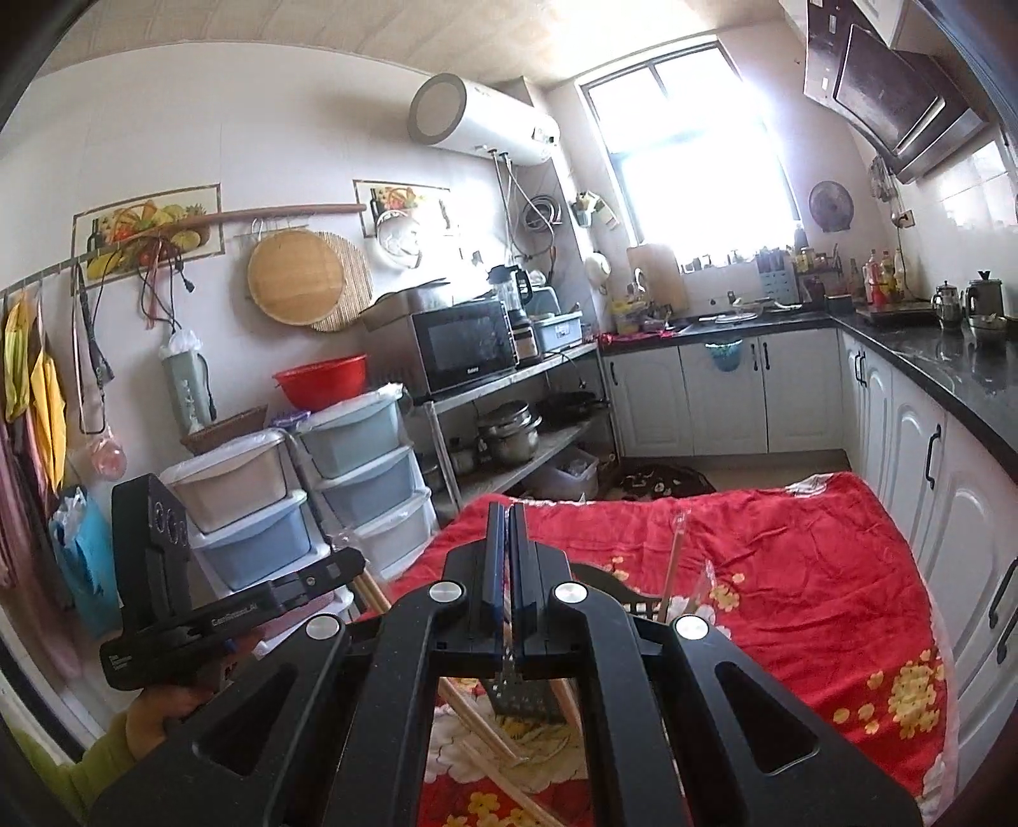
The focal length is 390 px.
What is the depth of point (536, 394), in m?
2.208
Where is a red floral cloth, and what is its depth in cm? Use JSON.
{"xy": [818, 593], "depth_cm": 30.9}
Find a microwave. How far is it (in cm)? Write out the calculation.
Position in the image: (446, 348)
Edge pixels: (430, 310), (451, 390)
Span in pixels = sqrt((451 - 430)**2 + (390 - 310)**2) = 83 px
Actual span ~ 26.4 cm
Depth = focal length * actual span / span in pixels = 390 * 26.4 / 83 = 124.0 cm
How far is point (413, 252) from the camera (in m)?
1.508
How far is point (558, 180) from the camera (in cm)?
205.5
